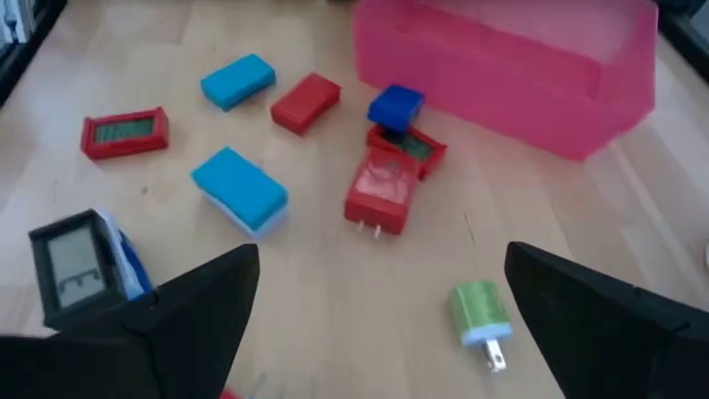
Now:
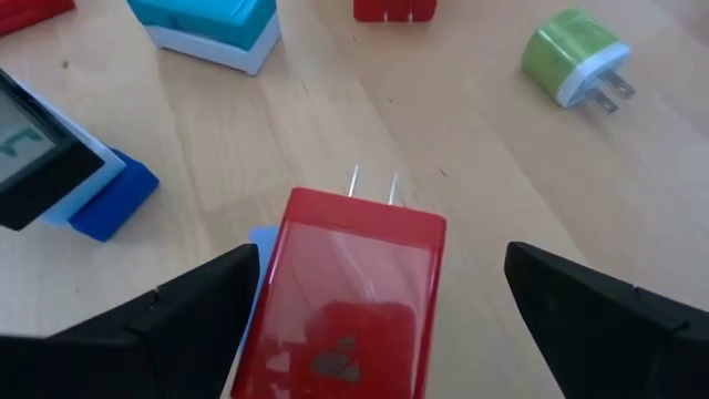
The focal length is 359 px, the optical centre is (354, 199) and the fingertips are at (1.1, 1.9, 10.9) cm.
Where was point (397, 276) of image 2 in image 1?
out of view
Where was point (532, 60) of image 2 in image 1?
[452, 301]
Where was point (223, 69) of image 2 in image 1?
[238, 230]
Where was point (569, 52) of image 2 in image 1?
[471, 314]
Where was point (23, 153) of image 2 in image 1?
[86, 286]
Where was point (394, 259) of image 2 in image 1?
out of view
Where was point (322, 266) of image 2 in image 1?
out of view
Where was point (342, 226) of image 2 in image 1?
out of view
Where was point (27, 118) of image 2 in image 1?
[98, 261]
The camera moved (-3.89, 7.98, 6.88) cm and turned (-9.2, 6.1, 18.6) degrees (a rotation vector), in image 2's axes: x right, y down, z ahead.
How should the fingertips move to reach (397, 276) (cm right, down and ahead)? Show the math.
Match in image 1: out of view, so can't triangulate
Depth: about 8.9 cm
Right of the camera = (x - centre x) * depth / focal length = (397 - 354) * 8.9 / 359 = 1.1 cm
Down from the camera = (y - centre y) * depth / focal length = (276 - 199) * 8.9 / 359 = 1.9 cm
From the fingertips = (right, down, depth) - fingertips = (1.1, 1.9, 8.9) - (1.1, 1.9, 10.9) = (0.0, 0.0, -2.0) cm
Would closing now pinch that exact spot? yes
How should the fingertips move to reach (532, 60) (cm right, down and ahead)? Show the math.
Match in image 1: (452, 301)
Lens distortion: small
With the camera's turn undone = (452, 301) rotated by (9.2, -6.1, -18.6) degrees = (427, 212)
Shift in y = 212 - 60 = 152 px
Pixels from centre = 212 - 199 = 13 px
Depth = (focal length * move down - pixels from centre * move ahead) / shift = (359 * 7.98 - 13 * 6.88) / 152 = (2864.82 - 89.44) / 152 = 2775.38 / 152 = 18.3 cm
Right of the camera = (x - centre x) * depth / focal length = (532 - 354) * 18.3 / 359 = 9.1 cm
Down from the camera = (y - centre y) * depth / focal length = (60 - 199) * 18.3 / 359 = -7.1 cm
From the fingertips = (right, down, depth) - fingertips = (9.1, -7.1, 18.3) - (1.1, 1.9, 10.9) = (8.0, -9.0, 7.4) cm
Would closing now pinch that exact spot? no
